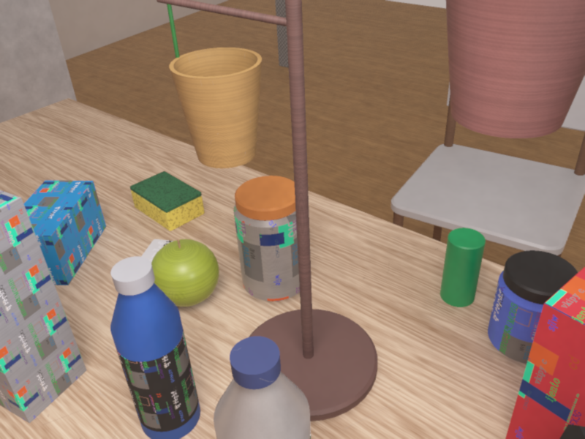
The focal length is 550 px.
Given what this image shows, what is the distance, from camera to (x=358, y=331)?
573 mm

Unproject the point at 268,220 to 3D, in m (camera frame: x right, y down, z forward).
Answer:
(-0.025, 0.001, 0.571)

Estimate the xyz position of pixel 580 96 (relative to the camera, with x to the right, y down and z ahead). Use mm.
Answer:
(760, -326, 1463)

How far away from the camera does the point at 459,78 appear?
0.310 metres

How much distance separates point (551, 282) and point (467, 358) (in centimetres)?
11.4

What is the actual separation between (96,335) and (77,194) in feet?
0.649

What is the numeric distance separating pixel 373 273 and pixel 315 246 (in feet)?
0.290

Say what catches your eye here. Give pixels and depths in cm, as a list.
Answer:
- box (65, 224): 66.5 cm
- bottle (153, 352): 42.9 cm
- cylinder (462, 266): 58.1 cm
- jar (268, 237): 57.7 cm

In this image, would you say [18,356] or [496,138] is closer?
[18,356]

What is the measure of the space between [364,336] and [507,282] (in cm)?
15.0

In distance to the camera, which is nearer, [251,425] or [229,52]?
[251,425]

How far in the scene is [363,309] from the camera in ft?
2.028

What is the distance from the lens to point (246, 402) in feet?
1.090

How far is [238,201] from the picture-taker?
22.75 inches

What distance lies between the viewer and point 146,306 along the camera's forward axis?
0.419 metres

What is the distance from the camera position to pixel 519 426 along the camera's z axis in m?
0.457

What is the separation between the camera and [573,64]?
0.926 ft

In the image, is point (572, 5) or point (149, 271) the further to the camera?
point (149, 271)
